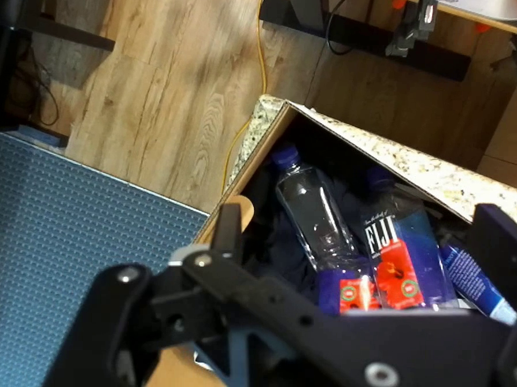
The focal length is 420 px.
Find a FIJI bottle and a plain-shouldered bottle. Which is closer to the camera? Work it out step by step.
FIJI bottle: pixel (398, 248), depth ≈ 43.1 cm
Plain-shouldered bottle: pixel (315, 214), depth ≈ 50.5 cm
Compare the depths: 43.1 < 50.5
Closer to the camera: FIJI bottle
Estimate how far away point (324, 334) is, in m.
0.081
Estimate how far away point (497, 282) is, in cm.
14.2
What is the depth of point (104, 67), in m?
1.531
